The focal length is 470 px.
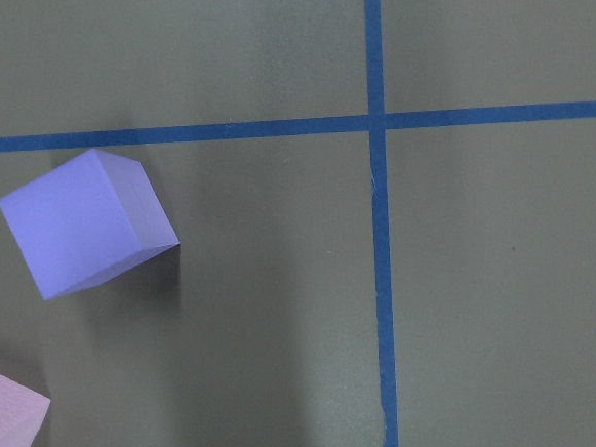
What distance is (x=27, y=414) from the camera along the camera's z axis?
0.301 metres

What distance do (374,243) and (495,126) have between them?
107 millimetres

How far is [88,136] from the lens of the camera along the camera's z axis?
0.315 m

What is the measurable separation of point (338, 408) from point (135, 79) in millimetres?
255

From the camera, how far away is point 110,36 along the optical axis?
0.311 metres

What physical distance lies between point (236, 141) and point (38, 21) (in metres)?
0.157

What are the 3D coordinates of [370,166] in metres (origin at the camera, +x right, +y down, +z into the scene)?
(0.047, -0.037, 0.306)

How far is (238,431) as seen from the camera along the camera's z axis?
0.318m

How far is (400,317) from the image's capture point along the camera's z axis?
0.309 m

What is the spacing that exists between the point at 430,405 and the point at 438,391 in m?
0.011

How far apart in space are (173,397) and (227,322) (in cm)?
6.3

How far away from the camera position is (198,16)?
307 millimetres

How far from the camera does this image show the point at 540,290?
30.4 cm

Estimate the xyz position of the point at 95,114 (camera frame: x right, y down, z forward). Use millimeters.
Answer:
(-135, -73, 314)

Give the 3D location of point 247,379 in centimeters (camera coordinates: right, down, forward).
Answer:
(-3.3, 10.4, 31.6)

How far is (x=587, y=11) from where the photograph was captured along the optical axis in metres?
0.294

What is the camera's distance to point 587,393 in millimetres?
305

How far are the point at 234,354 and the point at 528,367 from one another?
0.191 meters
